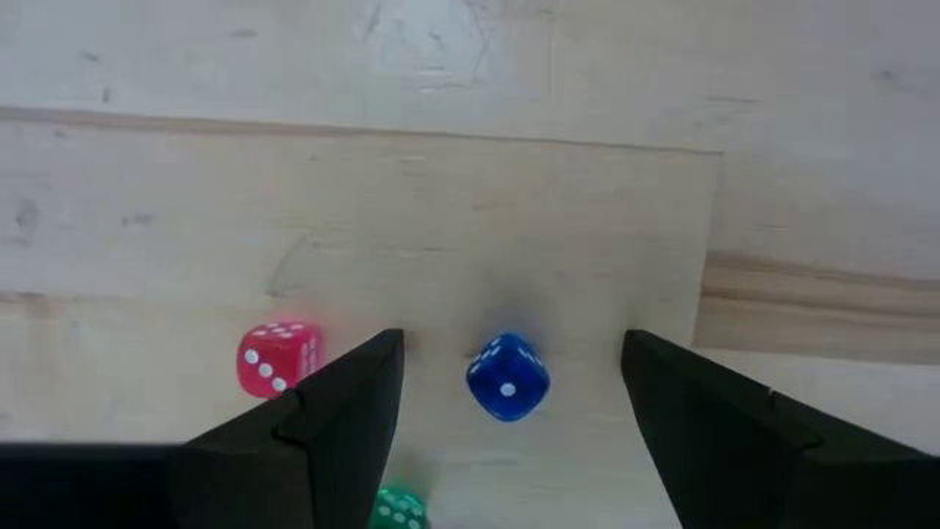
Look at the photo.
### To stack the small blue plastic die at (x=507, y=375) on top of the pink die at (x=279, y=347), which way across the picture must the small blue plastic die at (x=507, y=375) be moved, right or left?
left

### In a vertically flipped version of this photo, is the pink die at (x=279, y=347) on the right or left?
left

